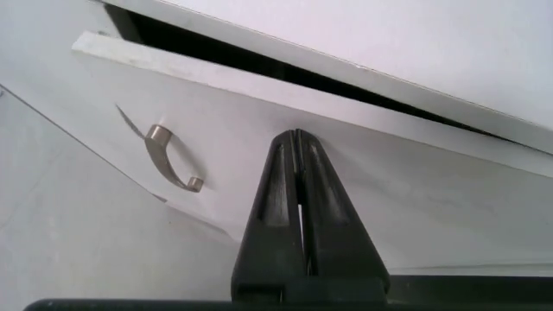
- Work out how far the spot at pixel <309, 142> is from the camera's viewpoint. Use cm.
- About 15.8 cm
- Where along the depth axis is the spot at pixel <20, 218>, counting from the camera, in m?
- About 0.874 m
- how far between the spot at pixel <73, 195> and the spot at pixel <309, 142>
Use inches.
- About 39.5 in
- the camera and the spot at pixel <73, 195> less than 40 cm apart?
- Nope
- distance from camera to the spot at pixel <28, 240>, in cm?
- About 85.3 cm
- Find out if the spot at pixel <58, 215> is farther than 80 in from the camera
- Nope
